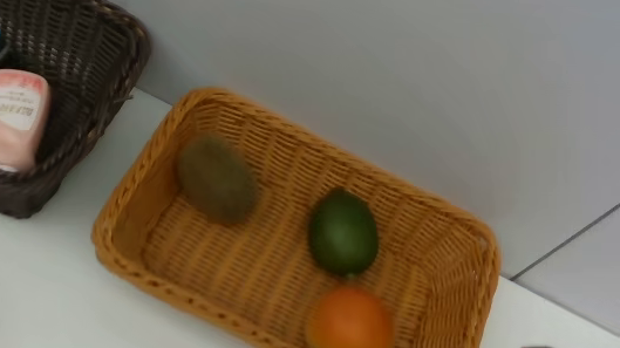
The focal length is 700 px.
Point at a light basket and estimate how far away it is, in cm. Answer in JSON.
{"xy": [122, 206], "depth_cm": 53.2}
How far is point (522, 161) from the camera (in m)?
0.538
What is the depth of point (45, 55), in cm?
64.5
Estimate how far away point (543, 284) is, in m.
0.639
